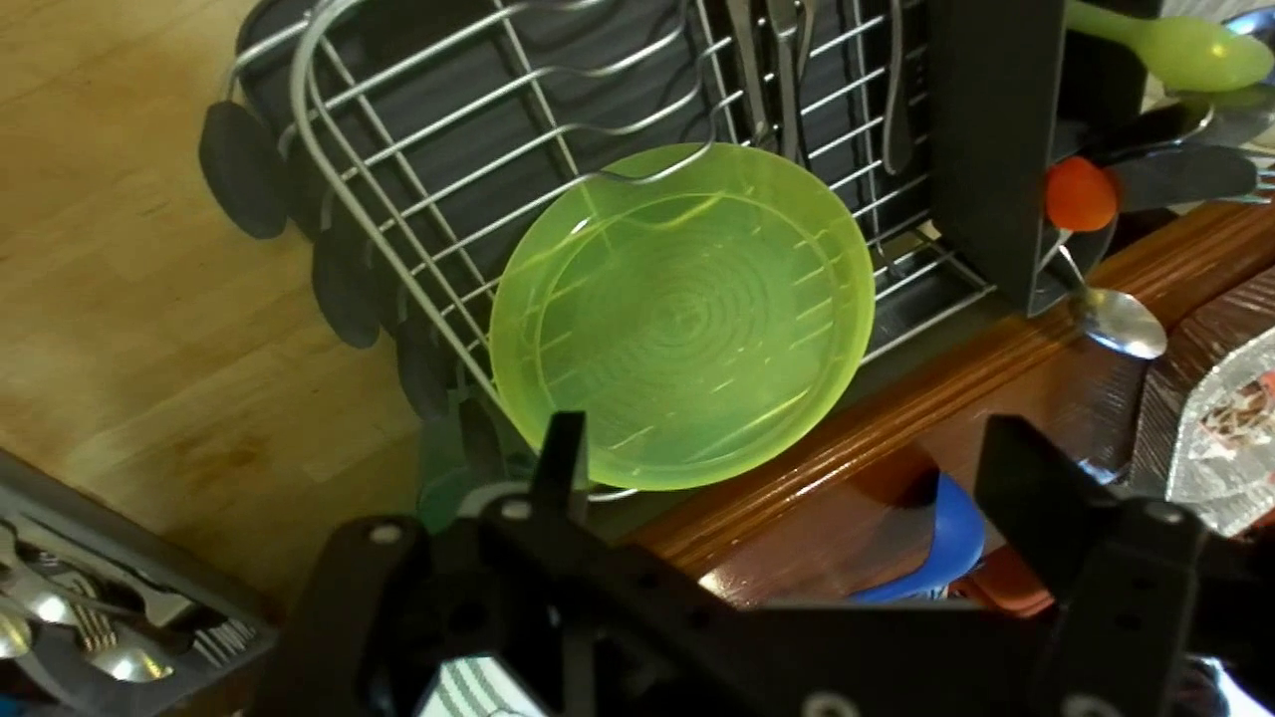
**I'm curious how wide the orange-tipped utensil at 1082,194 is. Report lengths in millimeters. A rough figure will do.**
approximately 37 mm

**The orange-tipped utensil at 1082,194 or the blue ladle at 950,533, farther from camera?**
the blue ladle

